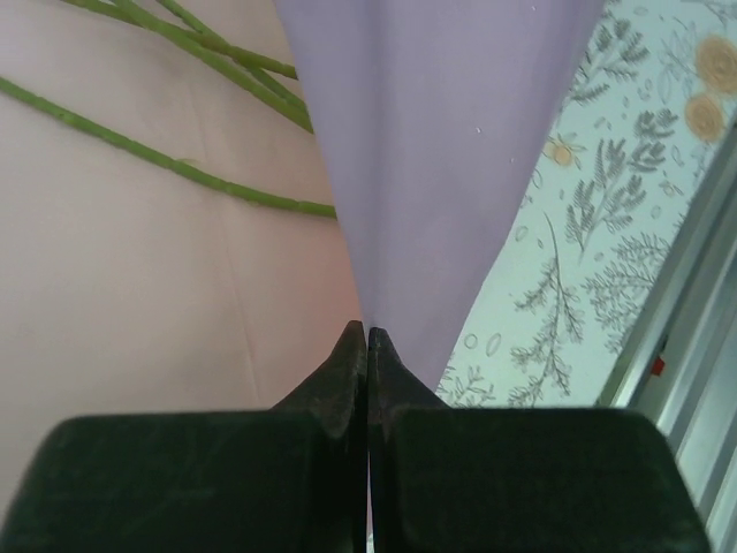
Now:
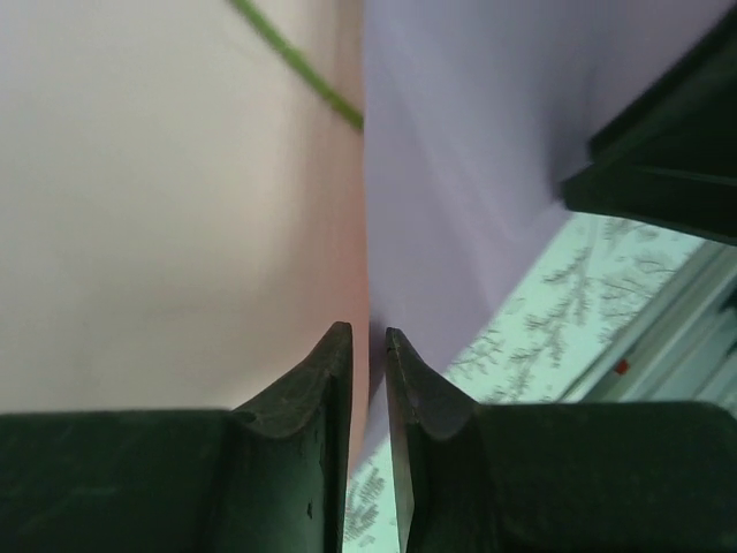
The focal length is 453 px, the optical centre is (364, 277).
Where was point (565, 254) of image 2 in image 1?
[531, 272]
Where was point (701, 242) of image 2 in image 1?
[689, 206]
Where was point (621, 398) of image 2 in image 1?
[664, 405]
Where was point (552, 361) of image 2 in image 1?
[560, 389]
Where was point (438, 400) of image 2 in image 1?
on the gripper
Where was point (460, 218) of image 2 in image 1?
[398, 276]
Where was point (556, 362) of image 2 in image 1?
[566, 389]
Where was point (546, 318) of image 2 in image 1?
[534, 346]
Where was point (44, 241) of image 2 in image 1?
out of view
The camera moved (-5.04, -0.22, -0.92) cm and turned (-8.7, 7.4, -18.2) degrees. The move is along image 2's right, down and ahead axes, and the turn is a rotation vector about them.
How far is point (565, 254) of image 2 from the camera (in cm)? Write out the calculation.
Match in image 1: (531, 272)
Lens distortion: small
Without the rotation = (531, 272) rotated by (8.7, -7.4, 18.2) degrees = (473, 247)
Disparity in x = 473 - 565 = -92 px
Pixels from centre = 473 - 364 = 109 px
Depth = (focal length · move right - pixels from centre · move ahead) / disparity = (453 · (-5.04) - 109 · (-0.92)) / (-92) = (-2283.12 - (-100.28)) / (-92) = -2182.84 / (-92) = 23.7 cm
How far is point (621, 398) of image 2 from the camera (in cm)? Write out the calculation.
Match in image 1: (664, 405)
Lens distortion: small
Without the rotation = (664, 405) rotated by (8.7, -7.4, 18.2) degrees = (539, 397)
Disparity in x = 539 - 621 = -82 px
Pixels from centre = 539 - 364 = 175 px
Depth = (focal length · move right - pixels from centre · move ahead) / disparity = (453 · (-5.04) - 175 · (-0.92)) / (-82) = (-2283.12 - (-161)) / (-82) = -2122.12 / (-82) = 25.9 cm
